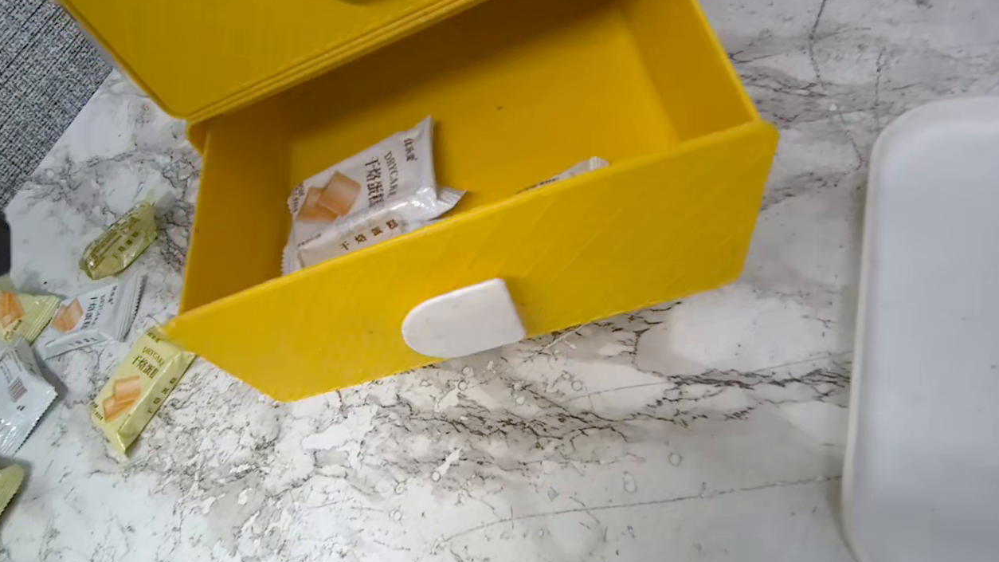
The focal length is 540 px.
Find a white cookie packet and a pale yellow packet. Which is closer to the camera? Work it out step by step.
White cookie packet: at (368, 199), depth ≈ 23.8 cm
Pale yellow packet: at (155, 362), depth ≈ 37.3 cm
Depths: 23.8 < 37.3
Closer to the camera: white cookie packet
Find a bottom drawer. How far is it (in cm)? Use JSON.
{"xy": [633, 53], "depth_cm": 22.4}
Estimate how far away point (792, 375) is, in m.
0.238
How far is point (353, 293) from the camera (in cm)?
16.7
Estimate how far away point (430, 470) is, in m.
0.280
